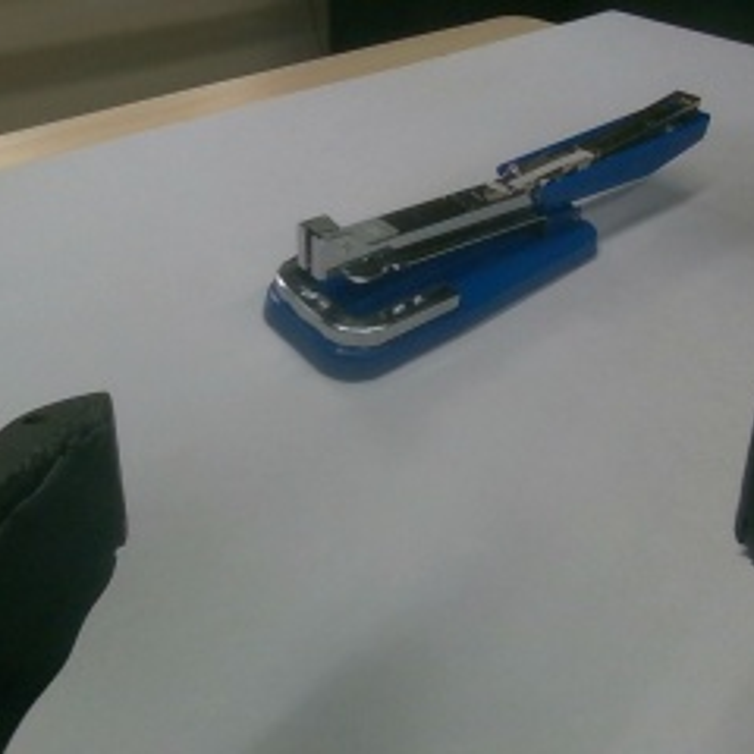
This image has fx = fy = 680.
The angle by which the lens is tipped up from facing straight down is 48 deg.
